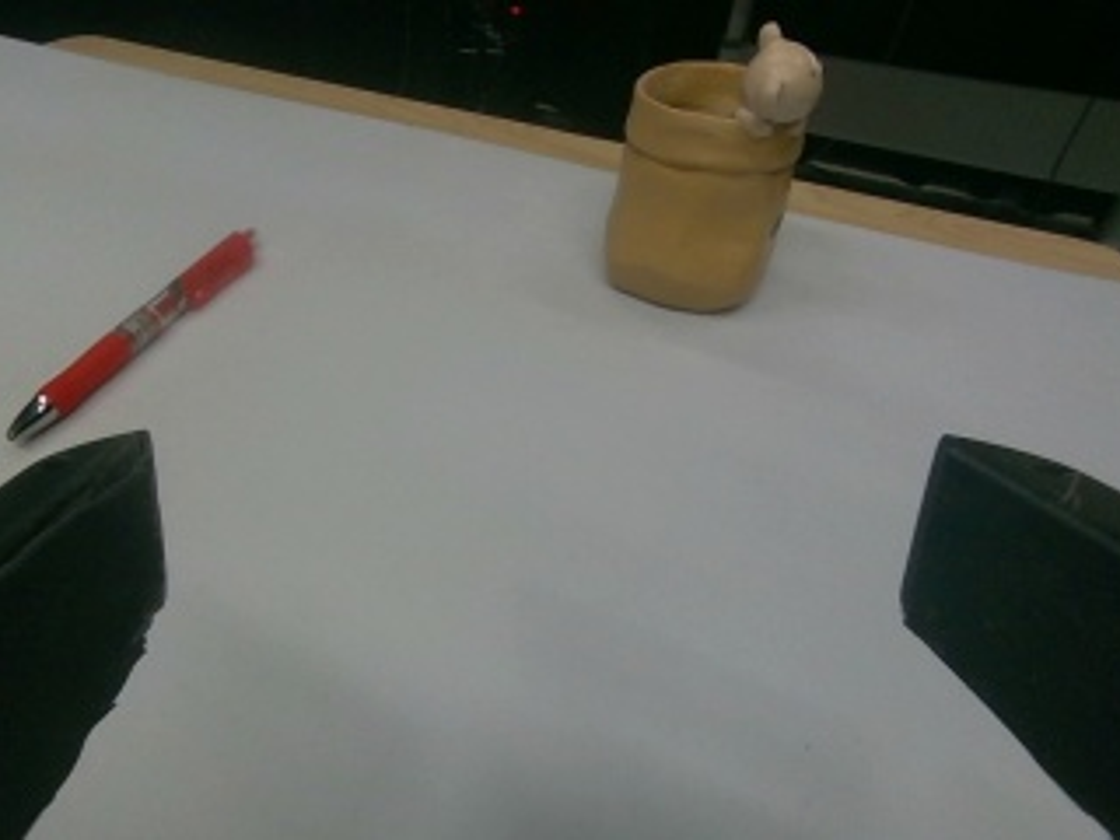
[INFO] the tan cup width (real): 2.5 inches
